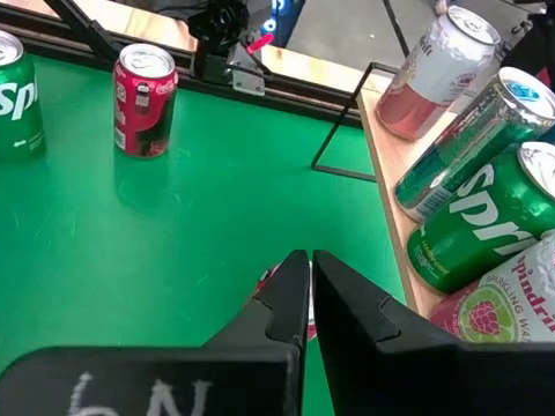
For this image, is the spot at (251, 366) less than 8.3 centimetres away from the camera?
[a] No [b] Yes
[b]
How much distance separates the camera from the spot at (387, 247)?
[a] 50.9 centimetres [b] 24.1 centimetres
[a]
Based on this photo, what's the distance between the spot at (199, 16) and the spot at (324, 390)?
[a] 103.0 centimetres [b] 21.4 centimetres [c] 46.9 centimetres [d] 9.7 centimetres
[c]
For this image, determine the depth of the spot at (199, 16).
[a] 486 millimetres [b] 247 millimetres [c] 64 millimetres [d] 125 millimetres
[a]
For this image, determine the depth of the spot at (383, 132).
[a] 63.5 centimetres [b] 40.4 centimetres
[b]
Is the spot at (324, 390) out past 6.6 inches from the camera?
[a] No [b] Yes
[b]
